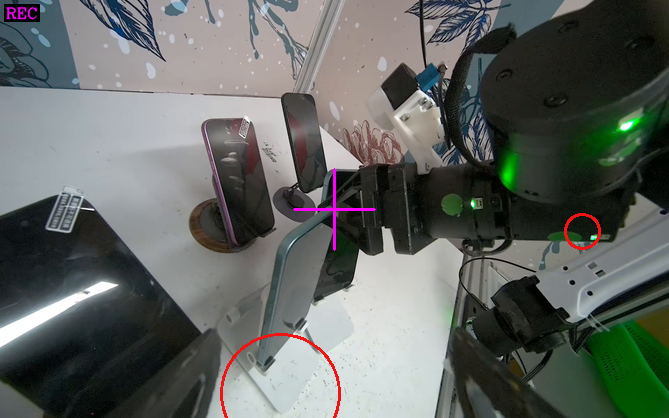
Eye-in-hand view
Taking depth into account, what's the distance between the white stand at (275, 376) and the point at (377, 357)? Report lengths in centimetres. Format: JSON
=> {"result_cm": 14.4}
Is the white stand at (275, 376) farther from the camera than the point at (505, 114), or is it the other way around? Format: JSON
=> {"result": "white stand at (275, 376)"}
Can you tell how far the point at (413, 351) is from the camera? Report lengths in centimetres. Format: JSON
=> {"result_cm": 35.2}
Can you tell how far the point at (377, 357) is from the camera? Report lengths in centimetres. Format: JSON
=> {"result_cm": 32.0}
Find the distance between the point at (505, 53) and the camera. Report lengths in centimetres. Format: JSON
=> {"result_cm": 11.3}
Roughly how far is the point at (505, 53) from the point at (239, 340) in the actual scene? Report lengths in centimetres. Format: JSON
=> {"result_cm": 31.0}
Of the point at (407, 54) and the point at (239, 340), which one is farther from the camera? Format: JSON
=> {"result": "point at (407, 54)"}
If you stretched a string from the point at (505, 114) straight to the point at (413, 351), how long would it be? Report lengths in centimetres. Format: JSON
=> {"result_cm": 35.3}
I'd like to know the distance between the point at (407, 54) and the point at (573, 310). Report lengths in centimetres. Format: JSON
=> {"result_cm": 61.4}
